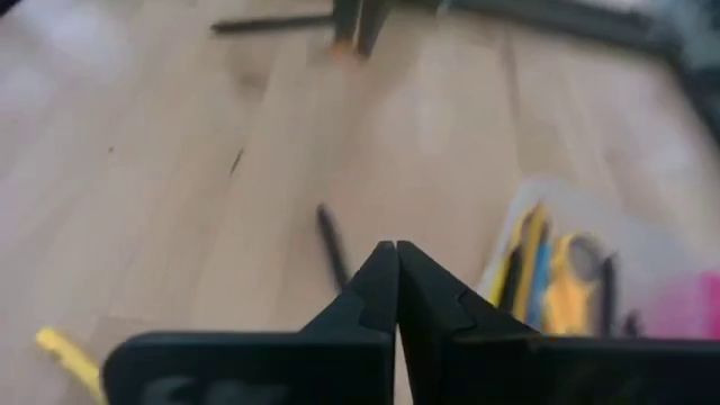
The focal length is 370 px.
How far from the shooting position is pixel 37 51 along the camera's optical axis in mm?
297

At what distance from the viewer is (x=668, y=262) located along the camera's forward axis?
0.271m

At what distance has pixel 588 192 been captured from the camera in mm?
324

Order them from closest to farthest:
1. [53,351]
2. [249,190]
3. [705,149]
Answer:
[53,351], [249,190], [705,149]

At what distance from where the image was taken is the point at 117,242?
22.7cm

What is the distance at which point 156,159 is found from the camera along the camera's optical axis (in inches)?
10.38

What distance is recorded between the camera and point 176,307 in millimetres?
213

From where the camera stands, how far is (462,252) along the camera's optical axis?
0.881ft

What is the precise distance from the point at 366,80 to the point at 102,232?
24.8cm

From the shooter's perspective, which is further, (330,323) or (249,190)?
(249,190)

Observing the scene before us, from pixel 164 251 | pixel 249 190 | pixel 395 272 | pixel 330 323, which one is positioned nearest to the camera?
pixel 330 323

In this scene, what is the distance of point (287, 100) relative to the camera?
318 millimetres

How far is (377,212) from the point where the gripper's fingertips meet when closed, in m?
0.165

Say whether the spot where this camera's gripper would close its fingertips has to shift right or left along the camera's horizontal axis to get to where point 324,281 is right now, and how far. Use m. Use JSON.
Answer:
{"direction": "left", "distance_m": 0.033}

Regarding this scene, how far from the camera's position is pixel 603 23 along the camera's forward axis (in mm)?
465

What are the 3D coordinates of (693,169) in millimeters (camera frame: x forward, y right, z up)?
(369, 342, 32)

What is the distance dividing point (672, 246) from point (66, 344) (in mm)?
405

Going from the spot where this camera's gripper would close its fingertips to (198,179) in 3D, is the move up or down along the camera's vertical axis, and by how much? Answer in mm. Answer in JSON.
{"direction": "up", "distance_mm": 34}

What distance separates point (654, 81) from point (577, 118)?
0.164 m

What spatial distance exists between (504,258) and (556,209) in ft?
0.232

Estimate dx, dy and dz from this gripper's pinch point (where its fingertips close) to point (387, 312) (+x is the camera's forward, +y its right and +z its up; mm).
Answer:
(-43, -5, -2)

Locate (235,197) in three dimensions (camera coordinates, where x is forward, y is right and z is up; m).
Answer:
(0.258, -0.088, 0.002)

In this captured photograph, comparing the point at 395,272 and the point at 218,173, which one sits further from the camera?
the point at 218,173

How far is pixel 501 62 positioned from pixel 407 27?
0.112 metres

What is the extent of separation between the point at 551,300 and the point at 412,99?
0.210 m

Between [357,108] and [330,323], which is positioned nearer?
[330,323]

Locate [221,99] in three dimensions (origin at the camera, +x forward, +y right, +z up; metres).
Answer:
(0.305, -0.116, 0.085)
